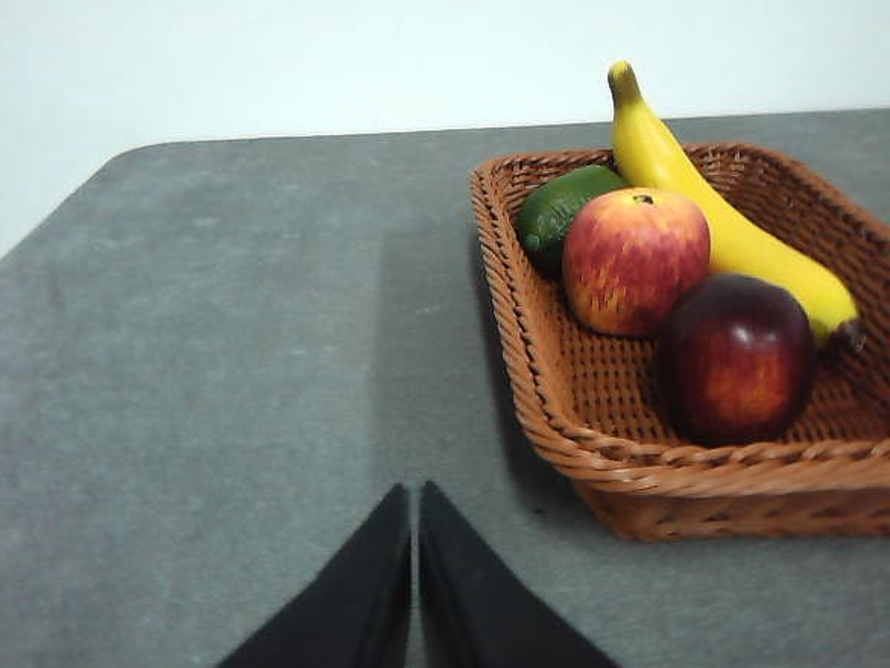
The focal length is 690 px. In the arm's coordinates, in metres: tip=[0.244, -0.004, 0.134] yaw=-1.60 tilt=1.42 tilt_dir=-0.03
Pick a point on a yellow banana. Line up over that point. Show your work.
Yellow banana: at (722, 217)
Where the gripper would land: below the image
Gap right in the image ≈ 0.162 m
Gap up in the image ≈ 0.262 m
Image right, in the arm's axes = (cos(yaw), sin(yaw)) = (cos(-1.60), sin(-1.60)) = (-0.029, -1.000)
Image up, in the arm's axes = (-sin(yaw), cos(yaw)) = (1.000, -0.029)
Move = gap right × image right + gap up × image up = 0.162 × (-0.029, -1.000) + 0.262 × (1.000, -0.029) = (0.257, -0.170) m
New position = tip + move = (0.244, -0.004) + (0.257, -0.170) = (0.501, -0.174) m
Distance to move = √(0.257² + (-0.170)²) = 0.308 m
Lined up to begin with (within 0.02 m)? 0.308 ≥ 0.02, so no
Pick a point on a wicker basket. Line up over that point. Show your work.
Wicker basket: at (632, 472)
Where the gripper would land: below the image
Gap right in the image ≈ 0.063 m
Gap up in the image ≈ 0.070 m
Image right, in the arm's axes = (cos(yaw), sin(yaw)) = (cos(-1.60), sin(-1.60)) = (-0.029, -1.000)
Image up, in the arm's axes = (-sin(yaw), cos(yaw)) = (1.000, -0.029)
Move = gap right × image right + gap up × image up = 0.063 × (-0.029, -1.000) + 0.070 × (1.000, -0.029) = (0.068, -0.065) m
New position = tip + move = (0.244, -0.004) + (0.068, -0.065) = (0.312, -0.069) m
Distance to move = √(0.068² + (-0.065)²) = 0.094 m
Lined up to begin with (within 0.02 m)? 0.094 ≥ 0.02, so no
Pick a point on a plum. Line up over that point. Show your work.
Plum: at (734, 357)
Where the gripper would land: below the image
Gap right in the image ≈ 0.117 m
Gap up in the image ≈ 0.130 m
Image right, in the arm's axes = (cos(yaw), sin(yaw)) = (cos(-1.60), sin(-1.60)) = (-0.029, -1.000)
Image up, in the arm's axes = (-sin(yaw), cos(yaw)) = (1.000, -0.029)
Move = gap right × image right + gap up × image up = 0.117 × (-0.029, -1.000) + 0.130 × (1.000, -0.029) = (0.127, -0.121) m
New position = tip + move = (0.244, -0.004) + (0.127, -0.121) = (0.371, -0.125) m
Distance to move = √(0.127² + (-0.121)²) = 0.175 m
Lined up to begin with (within 0.02 m)? 0.175 ≥ 0.02, so no
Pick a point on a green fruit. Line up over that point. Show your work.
Green fruit: at (565, 207)
Where the gripper would land: below the image
Gap right in the image ≈ 0.083 m
Gap up in the image ≈ 0.282 m
Image right, in the arm's axes = (cos(yaw), sin(yaw)) = (cos(-1.60), sin(-1.60)) = (-0.029, -1.000)
Image up, in the arm's axes = (-sin(yaw), cos(yaw)) = (1.000, -0.029)
Move = gap right × image right + gap up × image up = 0.083 × (-0.029, -1.000) + 0.282 × (1.000, -0.029) = (0.280, -0.091) m
New position = tip + move = (0.244, -0.004) + (0.280, -0.091) = (0.524, -0.095) m
Distance to move = √(0.280² + (-0.091)²) = 0.294 m
Lined up to begin with (within 0.02 m)? 0.294 ≥ 0.02, so no
